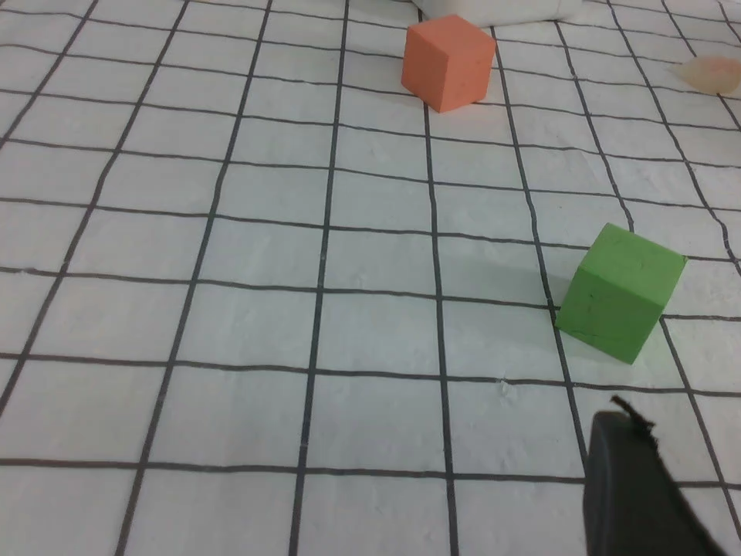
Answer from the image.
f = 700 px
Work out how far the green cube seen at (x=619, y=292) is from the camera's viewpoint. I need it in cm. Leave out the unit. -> 26.5
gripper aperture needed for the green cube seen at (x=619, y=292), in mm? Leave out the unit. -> 36
